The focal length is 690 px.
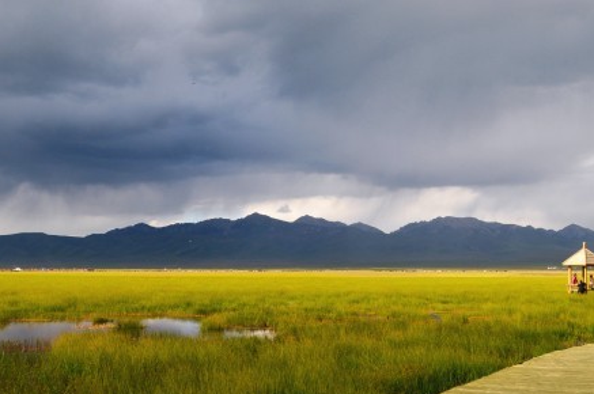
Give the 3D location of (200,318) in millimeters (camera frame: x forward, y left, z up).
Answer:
(29940, 4047, -5129)

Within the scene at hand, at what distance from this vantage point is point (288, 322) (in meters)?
25.3

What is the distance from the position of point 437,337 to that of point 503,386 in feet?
25.4

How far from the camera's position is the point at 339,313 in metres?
29.8

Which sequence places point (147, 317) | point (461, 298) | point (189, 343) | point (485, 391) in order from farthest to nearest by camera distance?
1. point (461, 298)
2. point (147, 317)
3. point (189, 343)
4. point (485, 391)

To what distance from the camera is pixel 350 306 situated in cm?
3381

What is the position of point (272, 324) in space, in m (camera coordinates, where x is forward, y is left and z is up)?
(25.59, 0.85, -4.61)

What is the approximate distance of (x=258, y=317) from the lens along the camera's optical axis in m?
27.6

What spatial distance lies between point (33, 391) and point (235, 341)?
7.16 m

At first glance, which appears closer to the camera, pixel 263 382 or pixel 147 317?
pixel 263 382

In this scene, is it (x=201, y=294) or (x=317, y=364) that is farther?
(x=201, y=294)

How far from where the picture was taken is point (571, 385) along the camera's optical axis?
33.5 ft

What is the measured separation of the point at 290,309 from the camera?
104 ft

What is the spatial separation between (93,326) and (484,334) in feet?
49.4

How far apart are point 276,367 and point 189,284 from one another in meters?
54.6

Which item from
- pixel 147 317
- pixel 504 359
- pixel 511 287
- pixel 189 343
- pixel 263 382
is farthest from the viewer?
pixel 511 287

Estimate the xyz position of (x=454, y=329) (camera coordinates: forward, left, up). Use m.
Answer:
(20.17, -4.62, -3.86)

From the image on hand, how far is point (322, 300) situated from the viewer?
38.2m

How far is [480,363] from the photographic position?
43.8ft

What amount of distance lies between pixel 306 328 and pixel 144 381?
10674 millimetres

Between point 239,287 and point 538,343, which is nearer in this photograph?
point 538,343

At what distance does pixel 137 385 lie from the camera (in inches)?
466

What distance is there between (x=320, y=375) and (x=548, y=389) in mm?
3968
